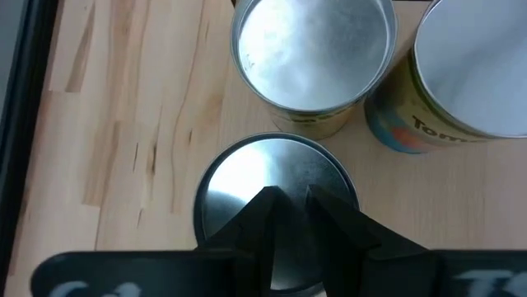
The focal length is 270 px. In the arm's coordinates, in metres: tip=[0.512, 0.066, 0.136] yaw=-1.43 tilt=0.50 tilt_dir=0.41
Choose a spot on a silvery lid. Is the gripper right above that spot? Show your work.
Silvery lid: at (275, 159)
Going straight down, the gripper lands at: (290, 197)
Error right in the image: about -0.006 m
Error up in the image: about 0.015 m
Image right, in the arm's axes = (cos(yaw), sin(yaw)) = (cos(-1.43), sin(-1.43)) = (0.140, -0.990)
Image up, in the arm's axes = (-sin(yaw), cos(yaw)) = (0.990, 0.140)
Move = error right * image right + error up * image up = -0.006 * (0.140, -0.990) + 0.015 * (0.990, 0.140) = (0.014, 0.008) m
New position = tip + move = (0.512, 0.066) + (0.014, 0.008) = (0.526, 0.074) m
Length of the move = sqrt(0.014^2 + 0.008^2) = 0.016 m
Lined up (within 0.02 m)? 0.016 < 0.02, so yes
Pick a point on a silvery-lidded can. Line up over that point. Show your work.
Silvery-lidded can: at (447, 101)
Going straight down, the gripper lands at: (290, 197)
Error right in the image: about 0.062 m
Error up in the image: about 0.037 m
Image right, in the arm's axes = (cos(yaw), sin(yaw)) = (cos(-1.43), sin(-1.43)) = (0.140, -0.990)
Image up, in the arm's axes = (-sin(yaw), cos(yaw)) = (0.990, 0.140)
Move = error right * image right + error up * image up = 0.062 * (0.140, -0.990) + 0.037 * (0.990, 0.140) = (0.045, -0.056) m
New position = tip + move = (0.512, 0.066) + (0.045, -0.056) = (0.557, 0.010) m
Length of the move = sqrt(0.045^2 + (-0.056)^2) = 0.072 m
Lined up before the move (within 0.02 m)? 0.072 >= 0.02, so no
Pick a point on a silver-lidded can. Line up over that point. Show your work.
Silver-lidded can: at (314, 45)
Going straight down, the gripper lands at: (290, 197)
Error right in the image: about 0.011 m
Error up in the image: about 0.063 m
Image right, in the arm's axes = (cos(yaw), sin(yaw)) = (cos(-1.43), sin(-1.43)) = (0.140, -0.990)
Image up, in the arm's axes = (-sin(yaw), cos(yaw)) = (0.990, 0.140)
Move = error right * image right + error up * image up = 0.011 * (0.140, -0.990) + 0.063 * (0.990, 0.140) = (0.064, -0.002) m
New position = tip + move = (0.512, 0.066) + (0.064, -0.002) = (0.576, 0.064) m
Length of the move = sqrt(0.064^2 + (-0.002)^2) = 0.064 m
Lined up before the move (within 0.02 m)? 0.064 >= 0.02, so no
